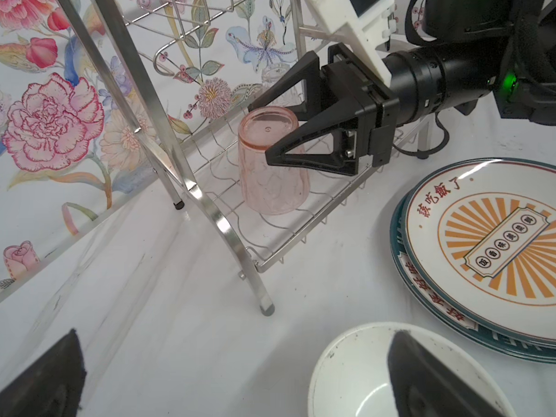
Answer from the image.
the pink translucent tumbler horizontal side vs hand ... Right
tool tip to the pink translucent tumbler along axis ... 8.2 in
